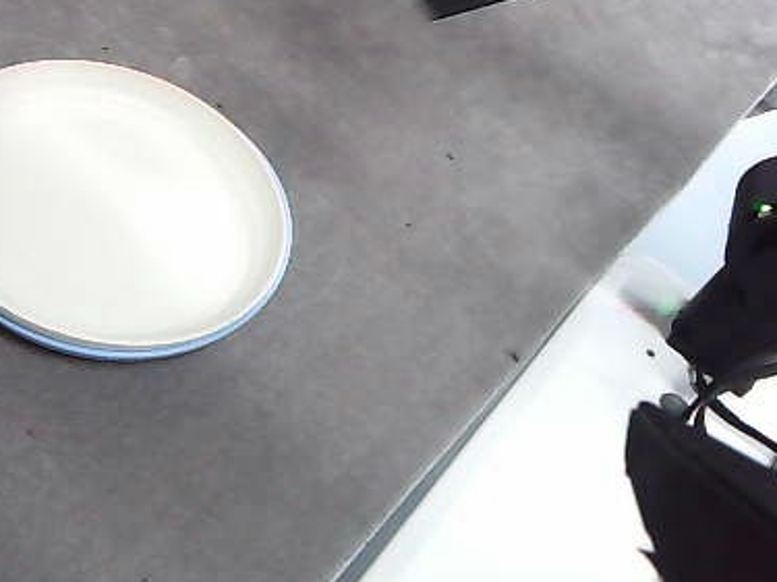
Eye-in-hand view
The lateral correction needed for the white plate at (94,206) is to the left.
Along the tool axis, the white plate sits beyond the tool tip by 395 mm.
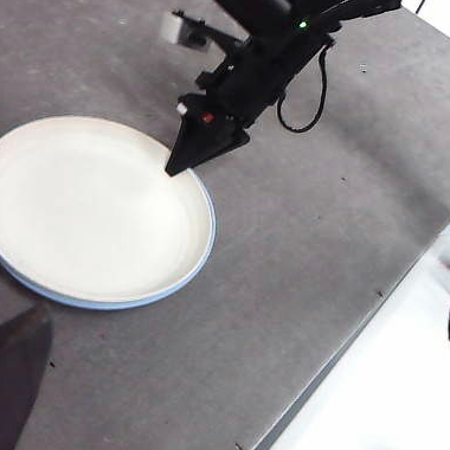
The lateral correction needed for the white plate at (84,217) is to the left.
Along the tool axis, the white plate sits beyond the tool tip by 354 mm.
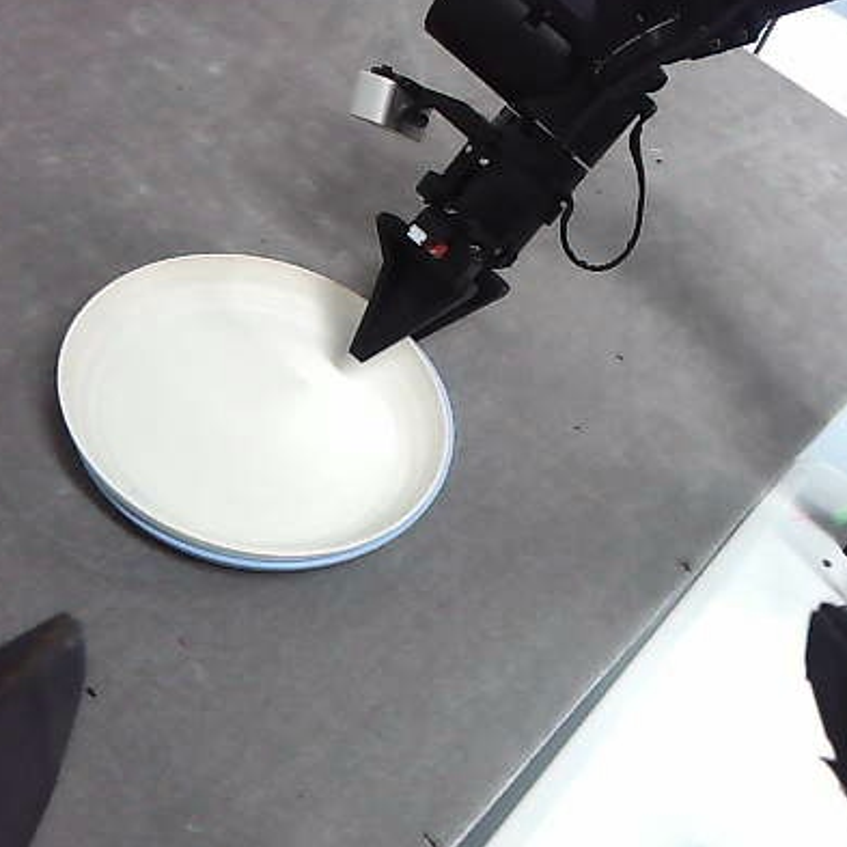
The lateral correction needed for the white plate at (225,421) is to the left.
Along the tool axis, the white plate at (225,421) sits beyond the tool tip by 379 mm.
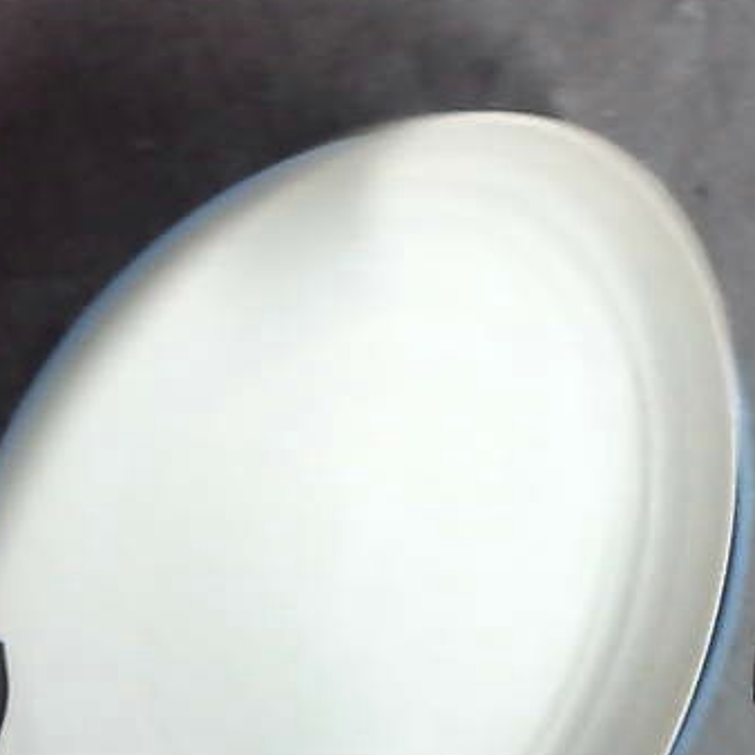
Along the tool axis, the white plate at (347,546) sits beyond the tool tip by 99 mm.
